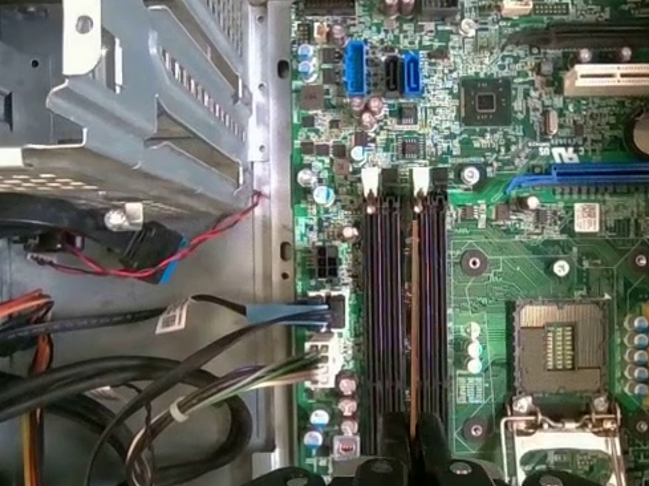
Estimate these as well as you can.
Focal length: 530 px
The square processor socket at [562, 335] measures 4.2 centimeters across.
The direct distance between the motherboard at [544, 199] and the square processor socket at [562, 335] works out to 6.1 centimeters.
